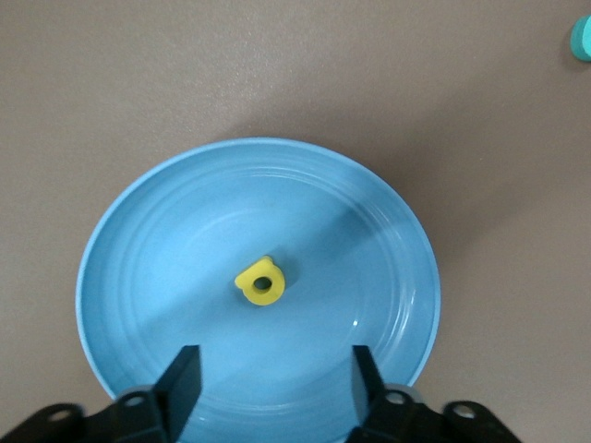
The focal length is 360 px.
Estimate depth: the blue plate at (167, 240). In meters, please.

It's 0.200 m away.

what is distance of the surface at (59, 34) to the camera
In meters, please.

The depth is 0.176 m.

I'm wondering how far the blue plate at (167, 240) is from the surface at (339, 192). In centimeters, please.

I'd say 9.9 cm.

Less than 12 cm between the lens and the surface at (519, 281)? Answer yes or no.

no

